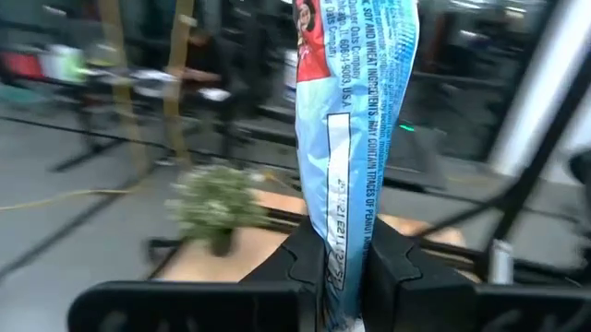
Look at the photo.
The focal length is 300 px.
Measure the straight-line distance from the shiny blue-and-red wrapped granola bar at pixel (355, 138) to the spot at (153, 165). (in m) Number only.
3.16
Which has the lower depth value, the shiny blue-and-red wrapped granola bar at pixel (355, 138) or the spot at (126, 224)?
shiny blue-and-red wrapped granola bar at pixel (355, 138)
I'm trying to tell which is farther from the camera, the spot at (264, 227) or the spot at (71, 40).
spot at (71, 40)
For this image, determine the depth of the spot at (153, 165). (in m) Number only.
2.90
Note to self: check how much farther the spot at (95, 159) is from the camera than the spot at (187, 231). (in m) Number only.
2.25
The spot at (476, 107) is less than 5 m from camera, true? Answer yes or no.
Yes
